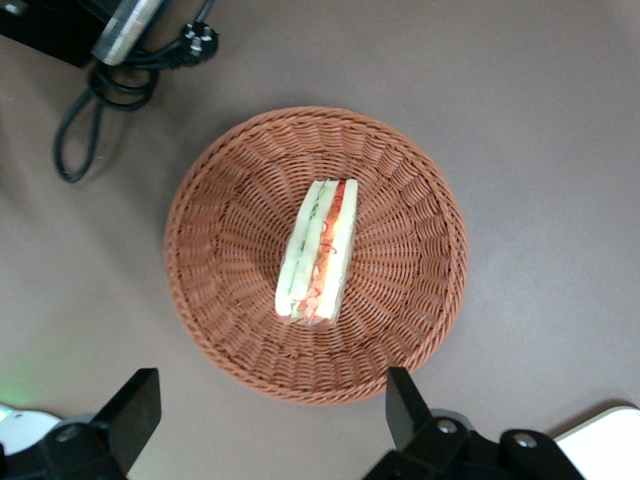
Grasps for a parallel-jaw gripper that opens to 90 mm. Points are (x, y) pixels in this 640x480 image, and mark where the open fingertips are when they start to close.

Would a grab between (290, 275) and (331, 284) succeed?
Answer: No

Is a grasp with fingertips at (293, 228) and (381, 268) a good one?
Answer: No

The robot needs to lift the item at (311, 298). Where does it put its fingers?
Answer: [[259, 281], [362, 270]]

